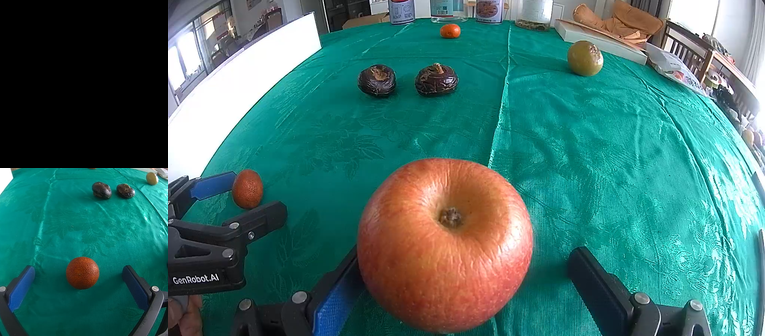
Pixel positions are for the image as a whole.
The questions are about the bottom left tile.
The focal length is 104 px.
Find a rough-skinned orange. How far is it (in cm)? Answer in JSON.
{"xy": [82, 273], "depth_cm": 8.6}
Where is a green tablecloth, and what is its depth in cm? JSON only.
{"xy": [62, 219], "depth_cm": 15.9}
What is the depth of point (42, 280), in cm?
10.5
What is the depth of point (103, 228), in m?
0.149
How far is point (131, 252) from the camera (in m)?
0.124
